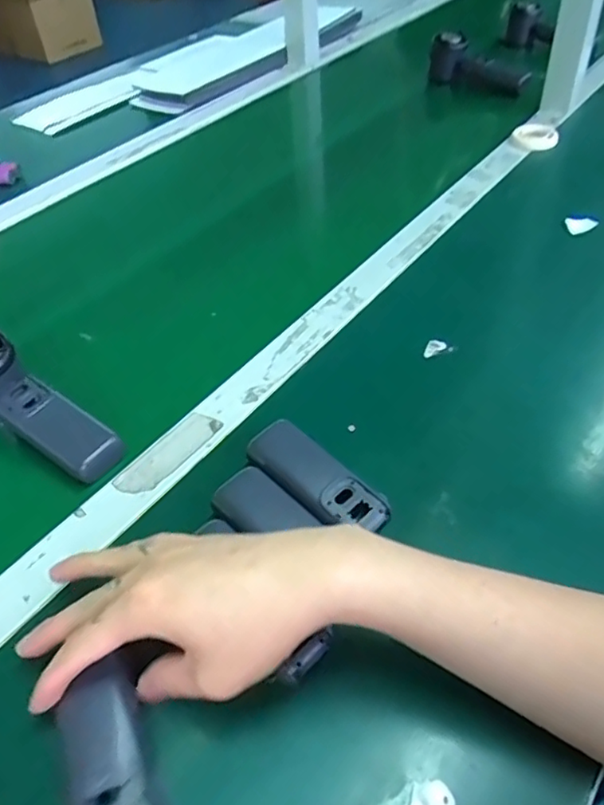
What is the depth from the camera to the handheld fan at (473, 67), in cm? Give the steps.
Edge pixels: (429, 58), (530, 73)
Real size across the view ~ 15.5 cm
Size in the image = sqrt((530 - 429)**2 + (73 - 58)**2) = 102 px
Focal length ~ 610 px
Depth = focal length * real size / size in the image = 610 * 15.5 / 102 = 92.7 cm
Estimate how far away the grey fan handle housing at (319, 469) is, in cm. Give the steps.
Edge pixels: (259, 433), (378, 531)
Real size across the view ~ 10.5 cm
Size in the image = sqrt((378 - 259)**2 + (531 - 433)**2) = 154 px
Depth = focal length * real size / size in the image = 610 * 10.5 / 154 = 41.6 cm
